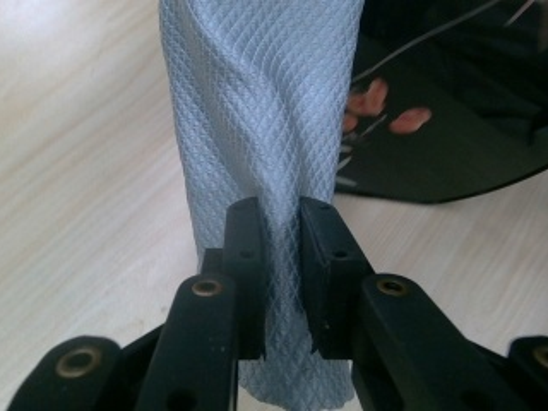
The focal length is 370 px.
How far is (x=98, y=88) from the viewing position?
0.871 feet

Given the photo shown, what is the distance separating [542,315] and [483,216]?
7.4cm

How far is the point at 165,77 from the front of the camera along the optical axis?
278 millimetres

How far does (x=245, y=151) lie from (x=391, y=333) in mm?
58

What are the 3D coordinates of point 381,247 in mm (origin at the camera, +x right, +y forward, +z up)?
(73, 262, -29)

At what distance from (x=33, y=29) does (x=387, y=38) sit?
0.884 feet

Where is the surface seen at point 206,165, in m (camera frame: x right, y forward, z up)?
(-0.020, 0.109, 0.012)

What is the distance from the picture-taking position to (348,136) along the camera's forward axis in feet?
0.69

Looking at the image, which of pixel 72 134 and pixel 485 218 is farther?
pixel 485 218

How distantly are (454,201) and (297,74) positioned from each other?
8.65 inches

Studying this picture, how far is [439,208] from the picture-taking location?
279mm

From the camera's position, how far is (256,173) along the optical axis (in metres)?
0.10

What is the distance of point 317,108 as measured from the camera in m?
0.11

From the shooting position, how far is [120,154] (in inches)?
9.95

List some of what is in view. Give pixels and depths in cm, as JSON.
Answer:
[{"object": "cloth", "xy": [257, 112], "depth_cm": 9.6}]

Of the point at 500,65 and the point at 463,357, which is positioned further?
the point at 500,65

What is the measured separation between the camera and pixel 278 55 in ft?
0.33

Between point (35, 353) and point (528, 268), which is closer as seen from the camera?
point (35, 353)
